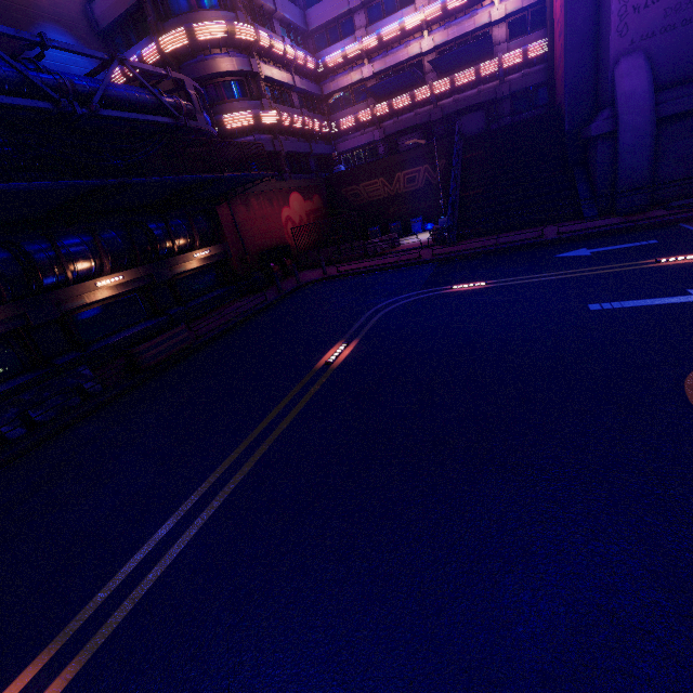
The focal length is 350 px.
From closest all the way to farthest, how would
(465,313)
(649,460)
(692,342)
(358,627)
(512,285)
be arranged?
(358,627)
(649,460)
(692,342)
(465,313)
(512,285)

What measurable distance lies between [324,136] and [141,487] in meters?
33.4

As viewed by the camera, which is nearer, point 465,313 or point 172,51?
point 465,313

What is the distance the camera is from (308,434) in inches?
244

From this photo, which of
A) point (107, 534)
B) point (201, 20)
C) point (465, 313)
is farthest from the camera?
point (201, 20)

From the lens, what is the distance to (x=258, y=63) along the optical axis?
2289 centimetres

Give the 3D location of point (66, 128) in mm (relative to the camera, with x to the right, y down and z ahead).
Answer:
(-10369, -8083, 12836)

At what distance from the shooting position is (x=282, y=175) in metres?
25.0

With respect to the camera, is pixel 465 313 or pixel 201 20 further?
pixel 201 20

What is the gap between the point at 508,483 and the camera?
422 cm

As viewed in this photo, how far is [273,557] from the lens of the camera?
13.4 feet

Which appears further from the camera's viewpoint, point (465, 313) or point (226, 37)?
point (226, 37)

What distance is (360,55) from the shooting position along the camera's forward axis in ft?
94.7

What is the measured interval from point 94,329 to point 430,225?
2275 centimetres

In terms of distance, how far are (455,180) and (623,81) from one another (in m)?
8.66

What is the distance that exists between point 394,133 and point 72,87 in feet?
82.3

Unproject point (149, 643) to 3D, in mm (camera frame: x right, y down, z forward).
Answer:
(-1993, 3014, 3514)

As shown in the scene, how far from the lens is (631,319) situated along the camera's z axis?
7.12 meters

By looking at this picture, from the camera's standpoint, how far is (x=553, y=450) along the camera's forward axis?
451cm

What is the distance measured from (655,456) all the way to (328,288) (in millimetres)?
14654

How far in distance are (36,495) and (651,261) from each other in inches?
623

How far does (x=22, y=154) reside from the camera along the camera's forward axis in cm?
1263

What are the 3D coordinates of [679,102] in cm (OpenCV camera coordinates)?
(1333, -977, 1387)
